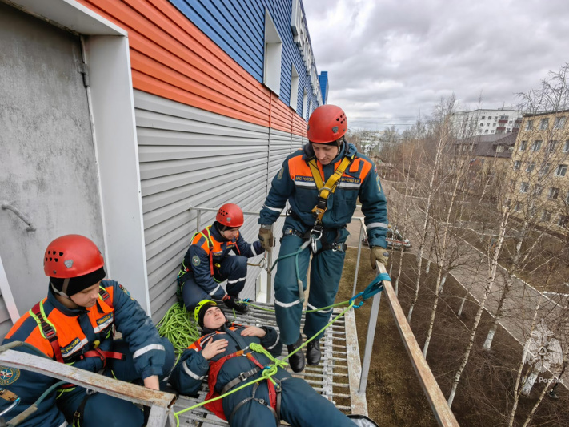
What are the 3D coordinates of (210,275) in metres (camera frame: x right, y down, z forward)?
(-0.98, 0.83, 3.61)

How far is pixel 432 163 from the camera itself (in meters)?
15.1

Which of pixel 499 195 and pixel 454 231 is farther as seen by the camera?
pixel 454 231

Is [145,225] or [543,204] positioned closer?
[145,225]

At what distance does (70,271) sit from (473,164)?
18.0 metres

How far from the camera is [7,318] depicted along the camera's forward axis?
6.02 feet

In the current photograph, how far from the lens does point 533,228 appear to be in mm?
10725

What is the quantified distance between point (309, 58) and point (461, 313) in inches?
700

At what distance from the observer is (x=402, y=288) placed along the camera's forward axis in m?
18.2

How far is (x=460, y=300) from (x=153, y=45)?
19.4 m

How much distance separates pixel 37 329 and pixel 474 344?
16.9m

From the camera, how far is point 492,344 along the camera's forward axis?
43.4 feet

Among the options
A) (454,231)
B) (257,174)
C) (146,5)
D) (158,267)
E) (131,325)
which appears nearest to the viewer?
(131,325)

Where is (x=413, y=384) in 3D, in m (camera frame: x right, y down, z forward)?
(5.15, 6.81, 10.72)

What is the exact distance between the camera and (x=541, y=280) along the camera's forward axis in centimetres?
1309

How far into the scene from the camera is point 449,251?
570 inches

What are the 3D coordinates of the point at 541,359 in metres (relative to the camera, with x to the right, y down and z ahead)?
(8.40, 4.76, 8.72)

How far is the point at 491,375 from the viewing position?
11.2 metres

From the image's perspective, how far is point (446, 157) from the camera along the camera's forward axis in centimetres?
1395

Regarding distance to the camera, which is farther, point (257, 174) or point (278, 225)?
point (278, 225)

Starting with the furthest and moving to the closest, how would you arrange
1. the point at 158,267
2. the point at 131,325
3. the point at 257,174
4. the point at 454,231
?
the point at 454,231 → the point at 257,174 → the point at 158,267 → the point at 131,325

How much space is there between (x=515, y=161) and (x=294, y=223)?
39.5ft

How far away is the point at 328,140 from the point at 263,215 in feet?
3.66
